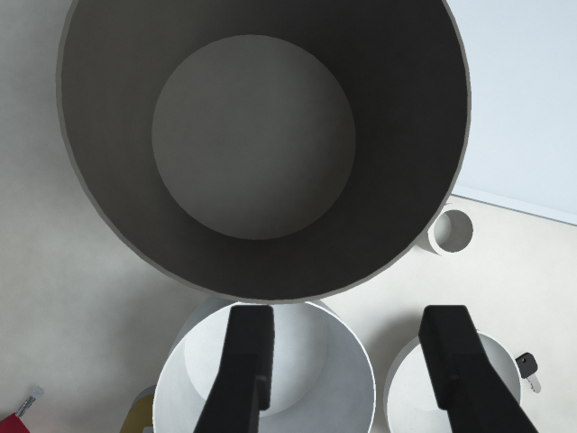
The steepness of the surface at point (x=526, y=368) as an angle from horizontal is 0°.
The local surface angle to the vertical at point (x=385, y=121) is 6°.
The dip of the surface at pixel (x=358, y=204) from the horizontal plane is 84°.
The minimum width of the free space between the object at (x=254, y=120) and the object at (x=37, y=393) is 16 cm.
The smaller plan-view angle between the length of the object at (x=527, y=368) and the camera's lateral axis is 62°.
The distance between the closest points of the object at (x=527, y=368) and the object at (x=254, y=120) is 22 cm.
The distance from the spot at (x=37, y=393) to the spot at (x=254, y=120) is 25 cm.
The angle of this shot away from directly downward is 9°.
